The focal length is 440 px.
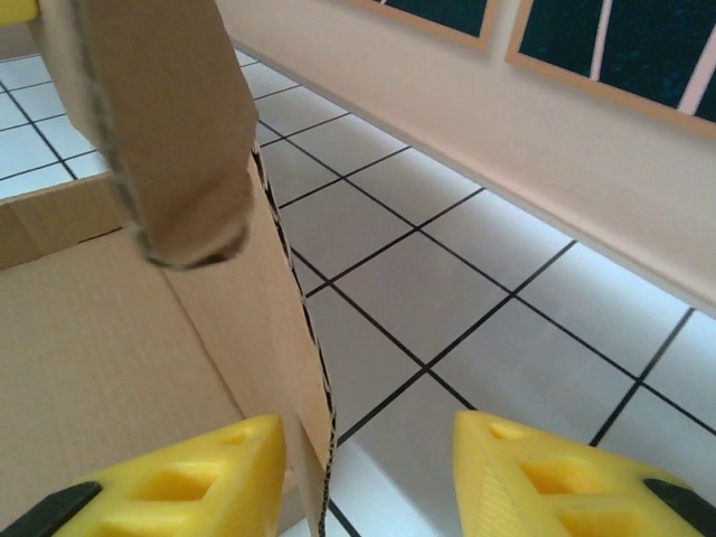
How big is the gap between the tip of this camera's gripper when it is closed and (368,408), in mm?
181

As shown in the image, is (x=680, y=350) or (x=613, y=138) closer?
(x=680, y=350)

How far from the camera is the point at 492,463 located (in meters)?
0.067

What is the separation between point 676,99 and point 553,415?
247 millimetres

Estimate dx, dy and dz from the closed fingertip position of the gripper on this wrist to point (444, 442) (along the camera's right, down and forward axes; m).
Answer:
(0.048, 0.064, 0.162)

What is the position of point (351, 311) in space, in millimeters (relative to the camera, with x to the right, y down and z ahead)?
(-4, 28, 320)

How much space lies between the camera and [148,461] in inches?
2.73

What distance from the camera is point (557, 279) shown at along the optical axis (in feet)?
1.153

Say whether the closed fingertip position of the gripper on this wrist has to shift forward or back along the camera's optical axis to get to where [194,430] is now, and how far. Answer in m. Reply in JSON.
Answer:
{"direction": "forward", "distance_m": 0.160}

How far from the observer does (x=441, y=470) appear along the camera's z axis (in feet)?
0.799

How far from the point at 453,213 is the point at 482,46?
0.161 meters

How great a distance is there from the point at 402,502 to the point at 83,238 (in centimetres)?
31.2

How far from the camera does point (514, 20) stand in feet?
1.245

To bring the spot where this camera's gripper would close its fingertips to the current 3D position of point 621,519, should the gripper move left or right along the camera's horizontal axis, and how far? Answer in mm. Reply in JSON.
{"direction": "right", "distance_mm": 32}

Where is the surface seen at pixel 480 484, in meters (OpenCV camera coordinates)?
(0.020, 0.035, 0.073)

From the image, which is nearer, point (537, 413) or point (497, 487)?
point (497, 487)

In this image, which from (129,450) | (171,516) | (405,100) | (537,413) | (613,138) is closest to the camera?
(171,516)

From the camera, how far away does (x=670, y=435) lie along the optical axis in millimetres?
263

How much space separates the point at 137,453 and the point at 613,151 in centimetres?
41.1

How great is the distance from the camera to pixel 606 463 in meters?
0.066

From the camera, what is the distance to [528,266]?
359mm

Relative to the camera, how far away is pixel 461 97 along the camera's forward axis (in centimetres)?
45.3

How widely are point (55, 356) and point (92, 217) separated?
11.8cm

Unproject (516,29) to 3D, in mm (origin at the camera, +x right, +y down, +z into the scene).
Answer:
(138, -212, 382)

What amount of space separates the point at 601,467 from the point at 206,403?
242mm

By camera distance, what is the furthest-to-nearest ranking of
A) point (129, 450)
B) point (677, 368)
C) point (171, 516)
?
point (677, 368) > point (129, 450) > point (171, 516)

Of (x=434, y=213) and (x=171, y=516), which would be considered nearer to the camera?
(x=171, y=516)
